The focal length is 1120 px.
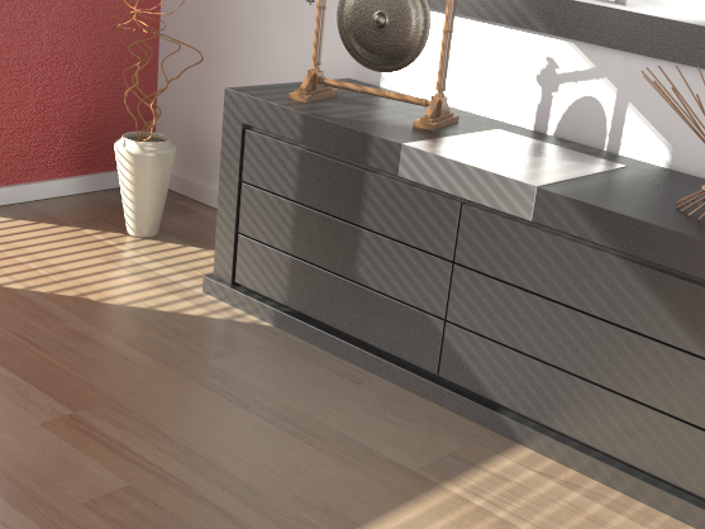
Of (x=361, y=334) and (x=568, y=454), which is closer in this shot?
(x=568, y=454)

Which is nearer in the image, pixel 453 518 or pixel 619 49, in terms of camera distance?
pixel 453 518

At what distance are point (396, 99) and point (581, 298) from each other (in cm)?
86

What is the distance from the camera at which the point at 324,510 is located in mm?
2271

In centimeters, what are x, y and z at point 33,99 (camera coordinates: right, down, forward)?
(-107, -55, 387)

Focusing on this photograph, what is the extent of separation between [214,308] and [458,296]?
2.75 ft

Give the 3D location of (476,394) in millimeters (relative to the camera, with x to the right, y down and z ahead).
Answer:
(304, 318, 2733)

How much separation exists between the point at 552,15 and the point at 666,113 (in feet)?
1.37

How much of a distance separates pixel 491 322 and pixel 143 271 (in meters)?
1.25

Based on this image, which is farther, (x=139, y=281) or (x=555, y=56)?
(x=139, y=281)

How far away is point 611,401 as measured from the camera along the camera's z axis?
2.44 meters

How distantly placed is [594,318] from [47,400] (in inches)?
49.2

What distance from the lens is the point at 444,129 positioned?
9.63 feet

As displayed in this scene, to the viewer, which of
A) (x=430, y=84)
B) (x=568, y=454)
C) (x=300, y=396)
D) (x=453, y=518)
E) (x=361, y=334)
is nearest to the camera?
(x=453, y=518)

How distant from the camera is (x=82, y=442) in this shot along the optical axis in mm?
2444

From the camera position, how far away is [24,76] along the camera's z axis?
3.82 meters

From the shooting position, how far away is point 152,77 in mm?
4202

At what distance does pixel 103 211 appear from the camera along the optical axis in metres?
3.94

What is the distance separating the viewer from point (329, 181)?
9.57 feet

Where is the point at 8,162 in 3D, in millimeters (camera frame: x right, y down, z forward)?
(-1154, -342, 3876)

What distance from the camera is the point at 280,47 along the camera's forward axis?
3753 mm

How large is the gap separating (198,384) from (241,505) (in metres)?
0.55

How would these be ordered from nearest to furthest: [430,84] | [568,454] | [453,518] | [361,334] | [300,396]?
1. [453,518]
2. [568,454]
3. [300,396]
4. [361,334]
5. [430,84]
